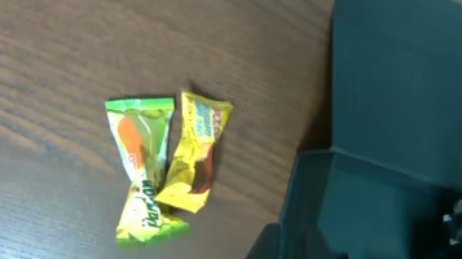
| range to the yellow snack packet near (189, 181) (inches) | 14 |
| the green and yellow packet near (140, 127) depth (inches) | 14 |
